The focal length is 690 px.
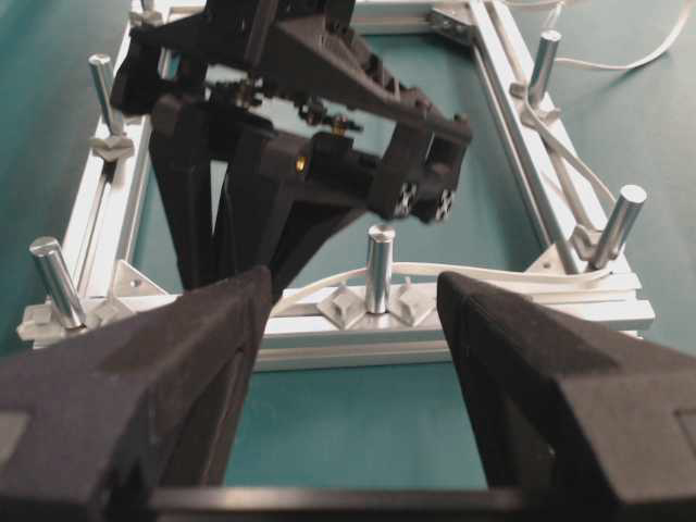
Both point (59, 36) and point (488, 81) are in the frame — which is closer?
point (488, 81)

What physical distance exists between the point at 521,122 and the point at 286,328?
8.73 inches

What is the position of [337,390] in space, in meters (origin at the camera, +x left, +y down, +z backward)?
(-0.001, 0.066, -0.343)

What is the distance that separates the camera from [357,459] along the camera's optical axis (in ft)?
1.042

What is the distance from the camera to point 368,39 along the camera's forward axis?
57.7 cm

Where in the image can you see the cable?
(489,273)

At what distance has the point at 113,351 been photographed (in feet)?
0.323

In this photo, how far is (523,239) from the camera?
1.356 feet

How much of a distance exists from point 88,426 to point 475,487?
0.823 feet

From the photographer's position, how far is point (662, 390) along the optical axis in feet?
0.293

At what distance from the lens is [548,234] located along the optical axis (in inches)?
15.59

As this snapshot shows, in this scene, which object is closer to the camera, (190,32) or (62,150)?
(190,32)

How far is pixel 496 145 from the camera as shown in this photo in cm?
47.7

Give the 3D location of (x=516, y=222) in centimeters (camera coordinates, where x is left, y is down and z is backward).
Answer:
(-11.0, -2.1, -42.4)

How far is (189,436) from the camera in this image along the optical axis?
12.9cm

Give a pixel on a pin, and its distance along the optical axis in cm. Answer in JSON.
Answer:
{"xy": [377, 266], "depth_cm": 31.4}

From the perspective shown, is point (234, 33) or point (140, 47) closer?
point (234, 33)

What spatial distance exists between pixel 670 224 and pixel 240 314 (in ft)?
1.195

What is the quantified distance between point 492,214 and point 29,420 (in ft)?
1.218
